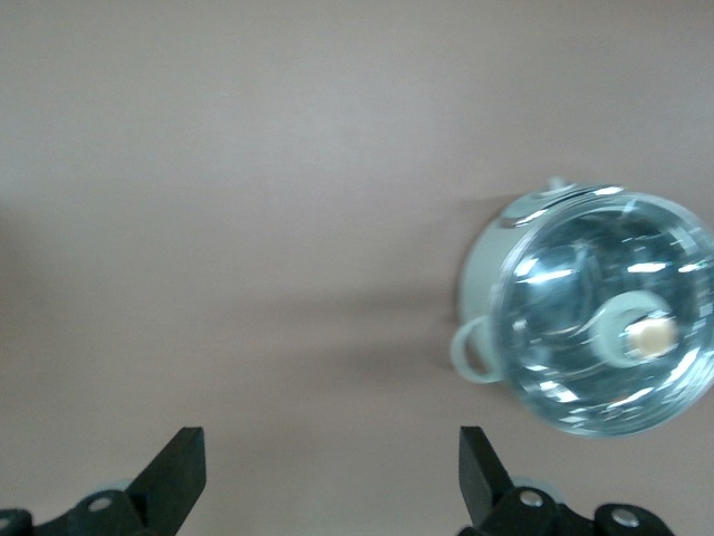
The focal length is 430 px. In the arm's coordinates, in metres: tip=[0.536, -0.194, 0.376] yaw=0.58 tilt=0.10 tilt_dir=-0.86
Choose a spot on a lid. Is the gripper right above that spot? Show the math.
Lid: at (578, 357)
Going straight down, the gripper lands at: (348, 265)
Gap right in the image: about 0.269 m
Gap up in the image: about -0.106 m
Image right, in the arm's axes = (cos(yaw), sin(yaw)) = (cos(0.58), sin(0.58)) = (0.836, 0.548)
Image up, in the arm's axes = (-sin(yaw), cos(yaw)) = (-0.548, 0.836)
Move = gap right * image right + gap up * image up = 0.269 * (0.836, 0.548) + (-0.106) * (-0.548, 0.836) = (0.283, 0.059) m
Target = tip + move = (0.536, -0.194) + (0.283, 0.059) = (0.819, -0.135) m
Length of the move = sqrt(0.283^2 + 0.059^2) = 0.289 m
Lined up (within 0.02 m)? 0.289 >= 0.02, so no
